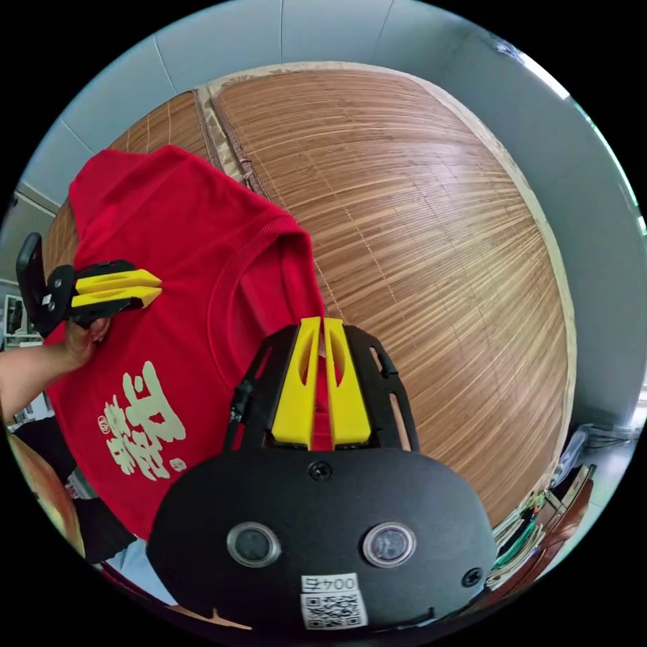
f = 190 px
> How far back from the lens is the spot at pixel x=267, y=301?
around 14.3 cm
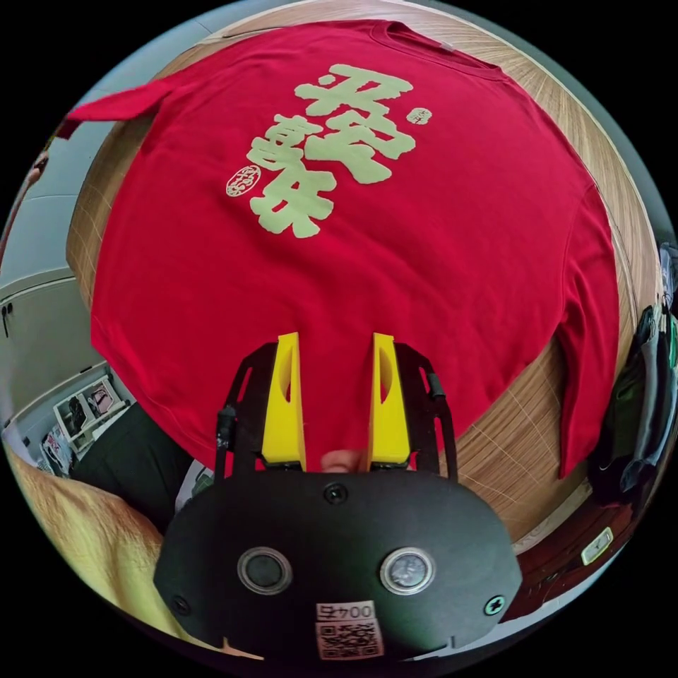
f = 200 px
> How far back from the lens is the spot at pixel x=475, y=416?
around 15.9 cm
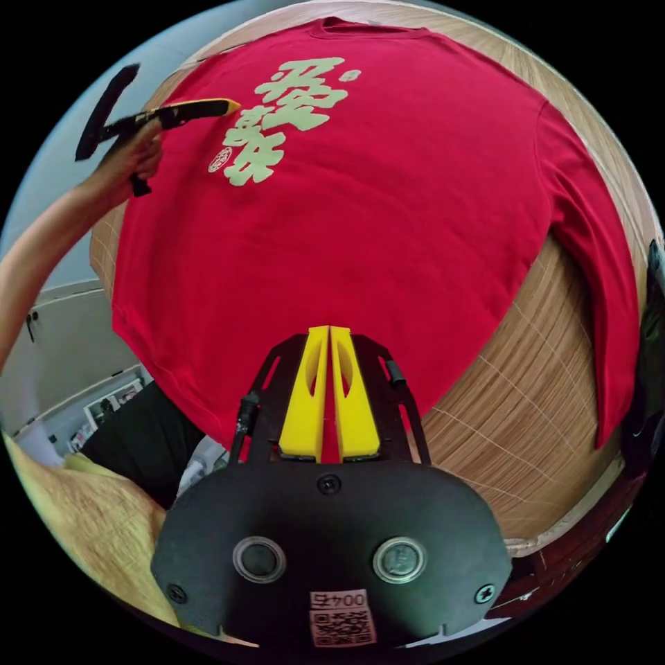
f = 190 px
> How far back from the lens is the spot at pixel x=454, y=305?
around 12.5 cm
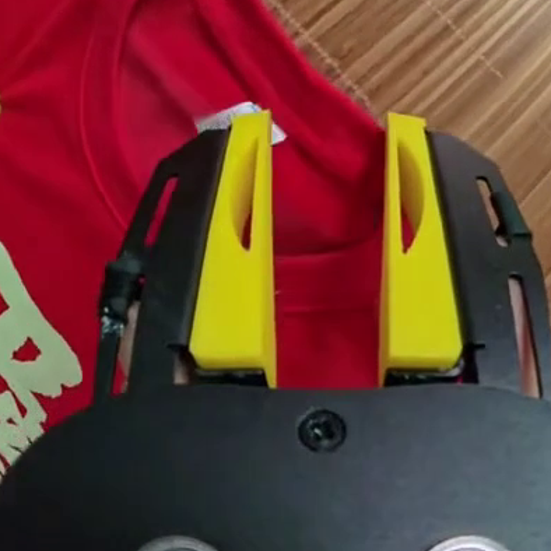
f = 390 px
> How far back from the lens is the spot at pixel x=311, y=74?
around 13.1 cm
